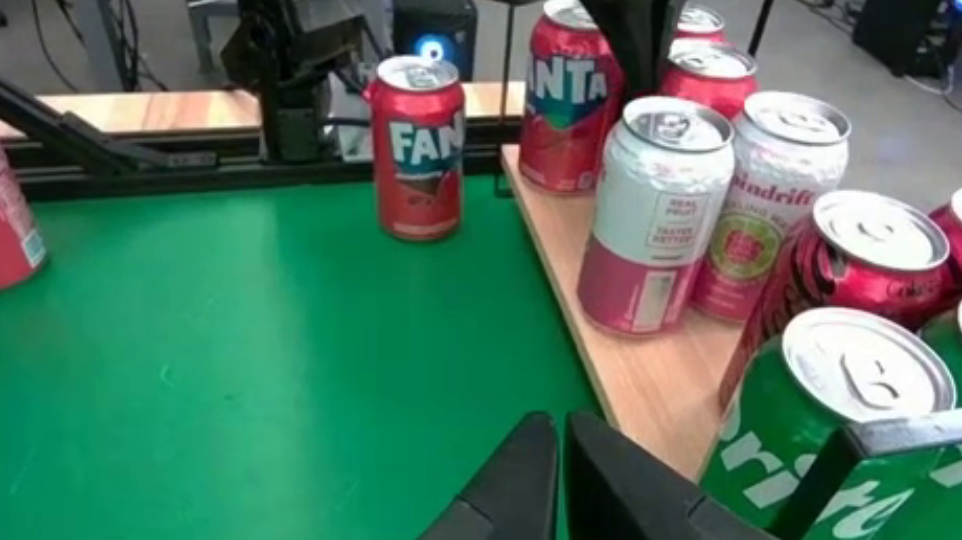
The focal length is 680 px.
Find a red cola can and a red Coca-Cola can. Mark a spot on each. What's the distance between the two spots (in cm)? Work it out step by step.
Red cola can: pixel (415, 95), depth ≈ 44.0 cm
Red Coca-Cola can: pixel (866, 252), depth ≈ 26.3 cm
Offset in the image plane ≈ 23.3 cm
Depth offset = 44.0 - 26.3 = 17.7 cm
Straight-line distance = √(offset in the image plane² + depth offset²) = √(23.3² + 17.7²) = 29.3 cm
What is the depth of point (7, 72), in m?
2.252
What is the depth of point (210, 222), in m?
0.512
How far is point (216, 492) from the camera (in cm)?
34.9
